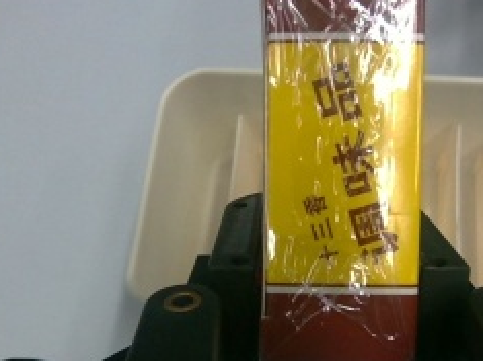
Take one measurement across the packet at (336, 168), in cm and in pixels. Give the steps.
Actual size ≈ 2.6 cm
Endpoints: (267, 168), (421, 169)
Apparent size = √((421 - 267)² + (169 - 168)²) = 154 px
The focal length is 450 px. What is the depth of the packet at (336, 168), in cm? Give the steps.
Depth = focal length × actual size / apparent size = 450 × 2.6 / 154 = 7.6 cm
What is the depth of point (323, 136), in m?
0.075
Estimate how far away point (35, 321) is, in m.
0.304
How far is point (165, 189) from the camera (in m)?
0.239
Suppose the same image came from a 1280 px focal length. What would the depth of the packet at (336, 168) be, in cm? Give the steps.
Depth = focal length × actual size / apparent size = 1280 × 2.6 / 154 = 21.6 cm
